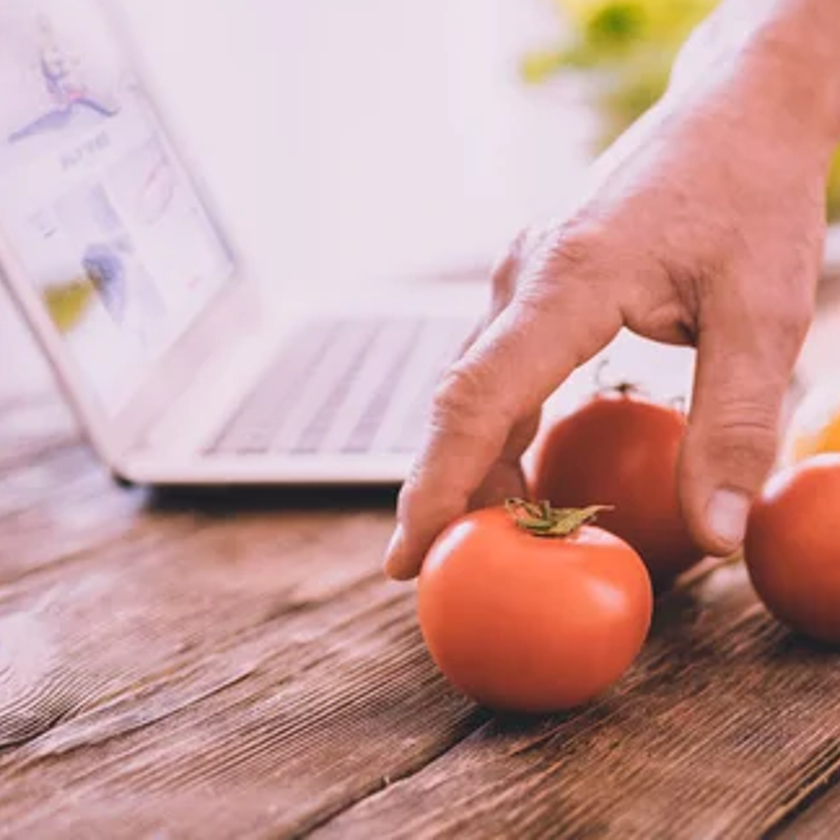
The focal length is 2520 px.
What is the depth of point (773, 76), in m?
0.875
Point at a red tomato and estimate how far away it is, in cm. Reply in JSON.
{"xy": [532, 607], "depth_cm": 75.3}
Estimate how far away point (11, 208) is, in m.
0.914
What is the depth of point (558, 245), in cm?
81.8
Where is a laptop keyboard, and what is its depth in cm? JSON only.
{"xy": [346, 390], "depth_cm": 105.4}
